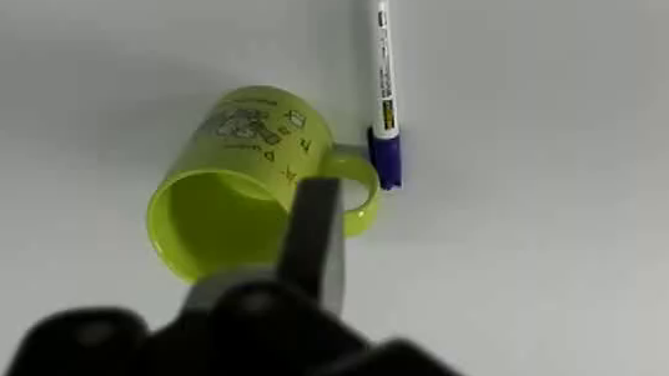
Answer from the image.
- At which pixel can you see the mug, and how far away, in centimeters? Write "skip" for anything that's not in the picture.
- (267, 136), 52.1 centimeters
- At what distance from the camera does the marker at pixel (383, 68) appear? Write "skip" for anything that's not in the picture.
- I'd estimate 54.1 centimeters.
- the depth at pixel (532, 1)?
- 50.2 centimeters or so.
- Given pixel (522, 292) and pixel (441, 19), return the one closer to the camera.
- That's pixel (441, 19).
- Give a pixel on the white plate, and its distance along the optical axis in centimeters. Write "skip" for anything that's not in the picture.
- skip
